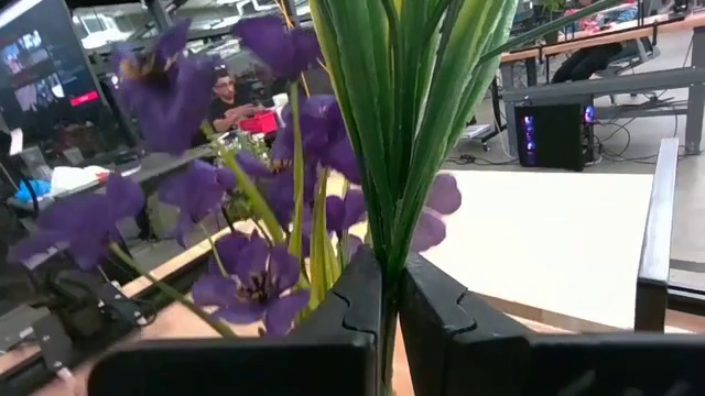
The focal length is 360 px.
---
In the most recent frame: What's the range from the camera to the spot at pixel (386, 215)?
9.0 centimetres.
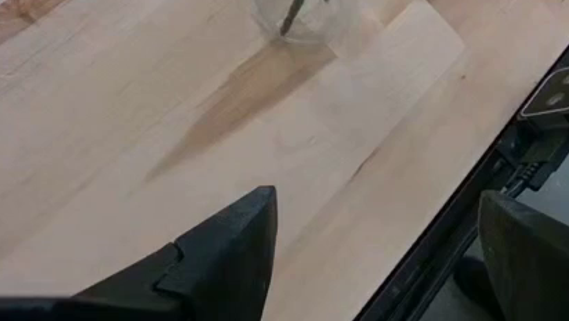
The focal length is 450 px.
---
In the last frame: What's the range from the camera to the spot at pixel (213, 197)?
22.9 centimetres.
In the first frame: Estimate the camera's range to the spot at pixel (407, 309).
8.5 centimetres.
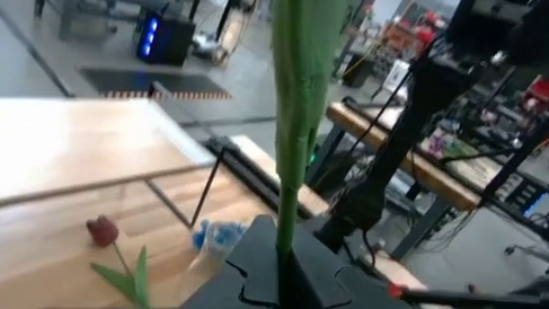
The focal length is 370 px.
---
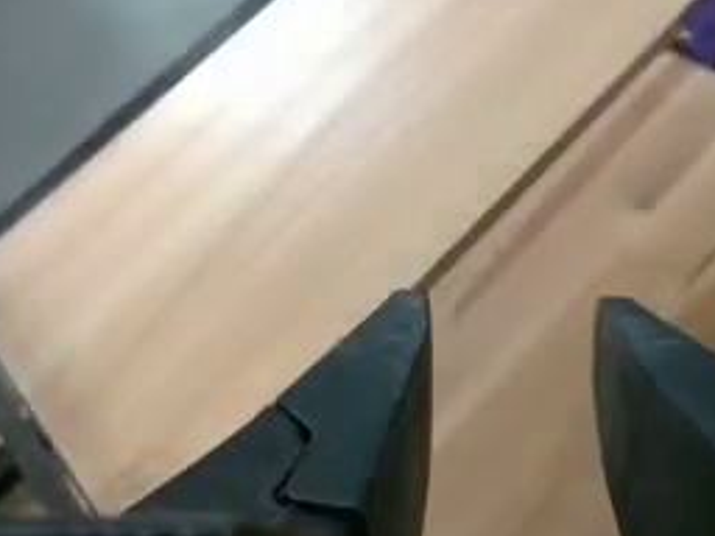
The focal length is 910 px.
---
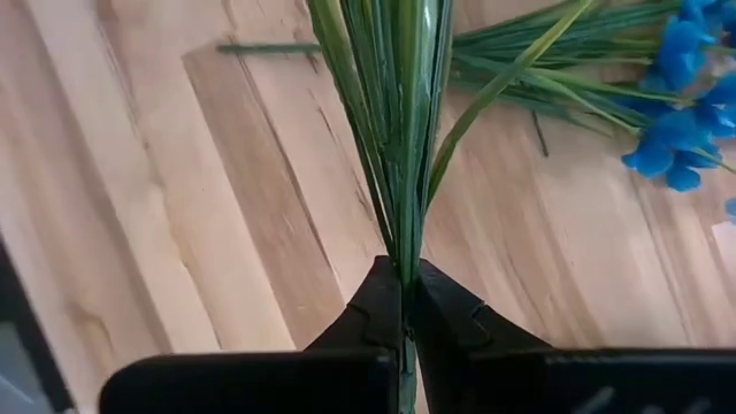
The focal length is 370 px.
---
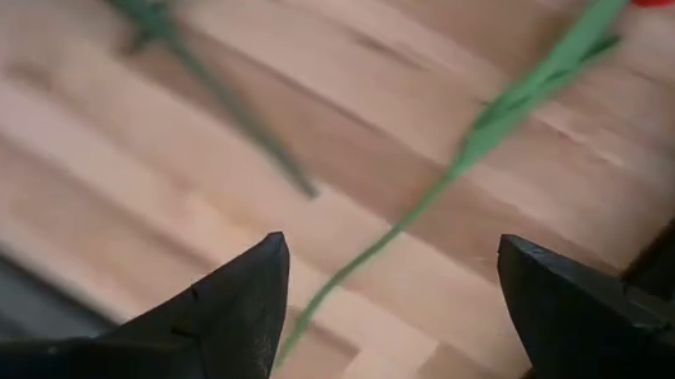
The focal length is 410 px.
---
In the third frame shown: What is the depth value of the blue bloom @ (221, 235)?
59.0 centimetres.
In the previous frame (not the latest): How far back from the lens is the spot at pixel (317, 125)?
23.3 centimetres.
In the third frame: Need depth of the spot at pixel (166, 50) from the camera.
351.1 centimetres.
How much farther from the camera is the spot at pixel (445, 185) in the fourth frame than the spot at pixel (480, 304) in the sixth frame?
14.9 centimetres.
